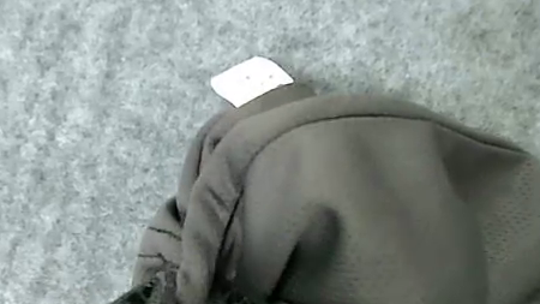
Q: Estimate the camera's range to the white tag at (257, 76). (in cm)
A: 13.7 centimeters
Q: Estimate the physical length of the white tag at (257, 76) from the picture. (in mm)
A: 17 millimeters
